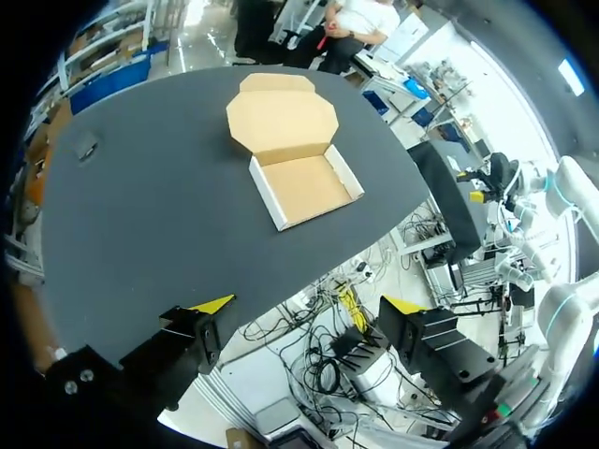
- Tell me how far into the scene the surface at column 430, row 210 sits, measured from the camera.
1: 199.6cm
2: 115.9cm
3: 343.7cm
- 1
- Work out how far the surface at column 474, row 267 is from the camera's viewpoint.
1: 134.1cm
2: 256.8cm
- 1
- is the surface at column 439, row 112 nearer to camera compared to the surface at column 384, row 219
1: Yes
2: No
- 2
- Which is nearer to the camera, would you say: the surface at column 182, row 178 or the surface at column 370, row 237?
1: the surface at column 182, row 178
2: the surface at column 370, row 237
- 1
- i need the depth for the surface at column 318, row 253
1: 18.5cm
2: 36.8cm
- 2
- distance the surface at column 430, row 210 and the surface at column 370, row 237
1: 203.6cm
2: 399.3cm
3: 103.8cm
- 1
